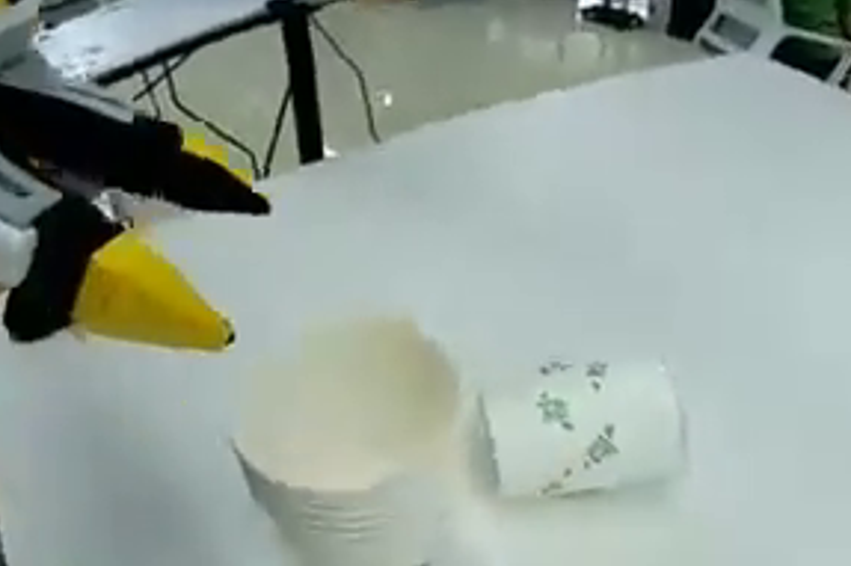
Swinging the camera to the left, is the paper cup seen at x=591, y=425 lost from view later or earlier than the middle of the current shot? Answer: Earlier.
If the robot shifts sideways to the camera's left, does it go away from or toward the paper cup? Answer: Away from.
